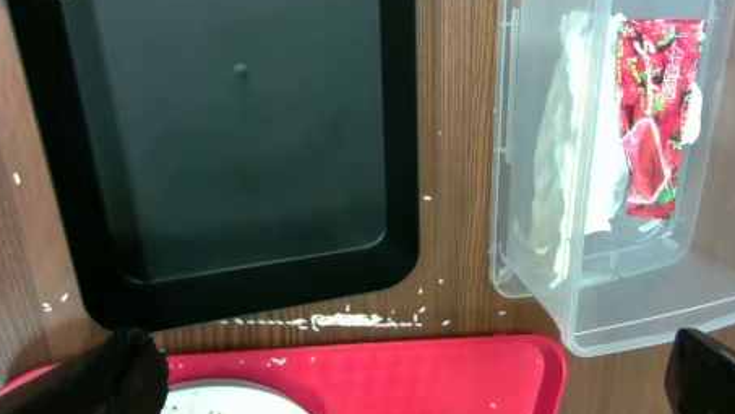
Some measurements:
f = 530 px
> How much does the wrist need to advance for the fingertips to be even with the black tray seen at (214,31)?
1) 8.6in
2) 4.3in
1
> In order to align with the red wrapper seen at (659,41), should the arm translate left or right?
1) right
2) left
1
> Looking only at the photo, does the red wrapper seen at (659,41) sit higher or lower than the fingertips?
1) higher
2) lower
1
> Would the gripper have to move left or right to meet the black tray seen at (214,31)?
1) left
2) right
1
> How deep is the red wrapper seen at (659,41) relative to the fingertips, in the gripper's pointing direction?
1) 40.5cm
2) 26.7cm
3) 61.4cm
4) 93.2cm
2
